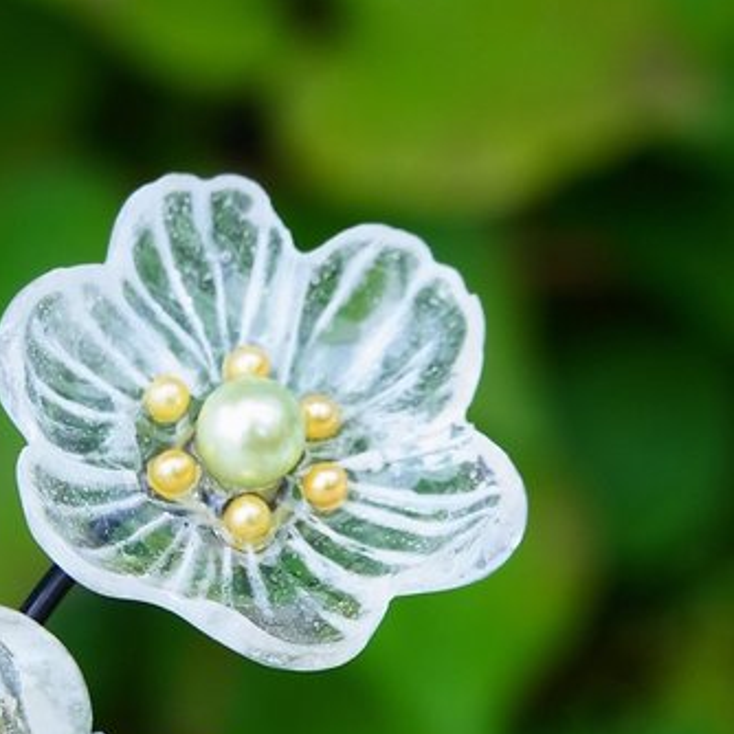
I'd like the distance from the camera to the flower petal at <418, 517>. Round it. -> 0.16 metres
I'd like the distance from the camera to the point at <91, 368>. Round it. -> 0.16 metres
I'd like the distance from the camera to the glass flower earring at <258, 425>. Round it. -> 0.16 metres
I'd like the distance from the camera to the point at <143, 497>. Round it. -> 0.16 metres
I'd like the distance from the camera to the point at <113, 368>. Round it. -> 0.16 metres
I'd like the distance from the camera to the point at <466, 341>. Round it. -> 0.17 metres
